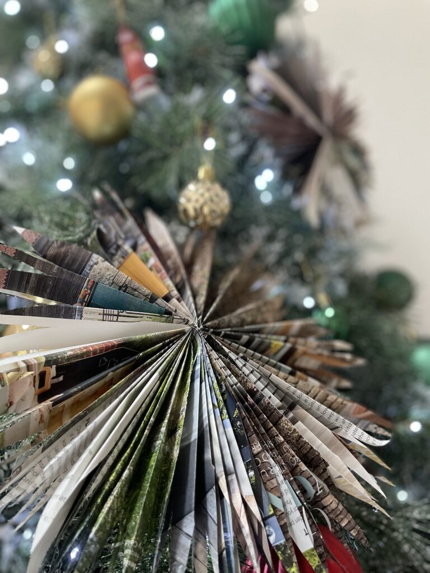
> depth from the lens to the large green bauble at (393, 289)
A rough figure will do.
It's 64 centimetres away.
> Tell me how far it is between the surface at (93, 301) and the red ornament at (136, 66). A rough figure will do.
That's roughly 28 centimetres.
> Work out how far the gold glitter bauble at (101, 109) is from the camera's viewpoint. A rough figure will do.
Close to 51 centimetres.
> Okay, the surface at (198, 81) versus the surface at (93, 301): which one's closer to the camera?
The surface at (93, 301), I think.
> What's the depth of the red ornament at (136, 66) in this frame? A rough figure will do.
Approximately 51 centimetres.
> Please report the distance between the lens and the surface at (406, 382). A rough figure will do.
Somewhere near 55 centimetres.
